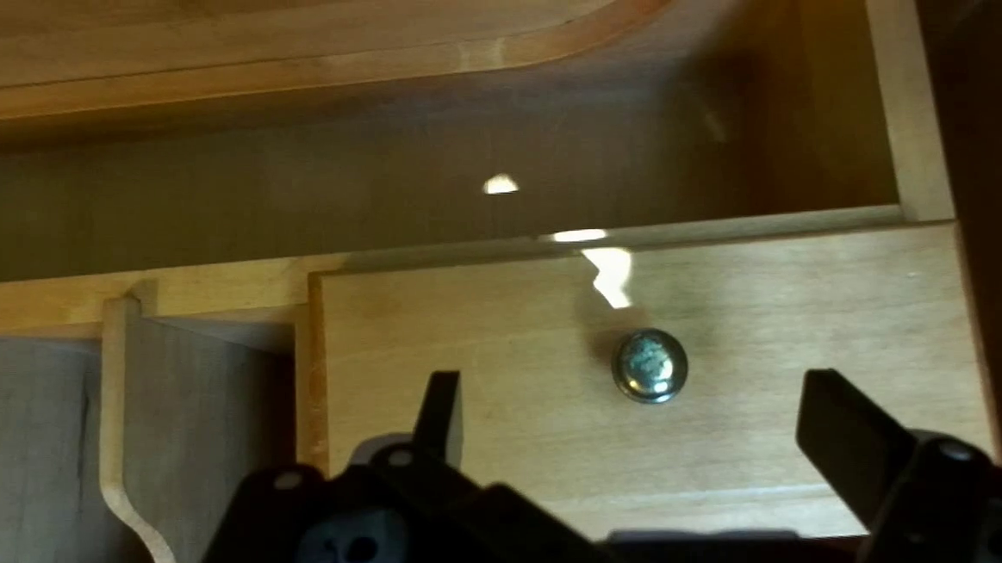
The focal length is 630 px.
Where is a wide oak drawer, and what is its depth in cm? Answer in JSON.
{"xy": [556, 370], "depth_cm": 19.5}
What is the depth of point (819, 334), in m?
0.196
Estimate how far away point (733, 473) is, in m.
0.191
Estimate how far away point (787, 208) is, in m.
0.325
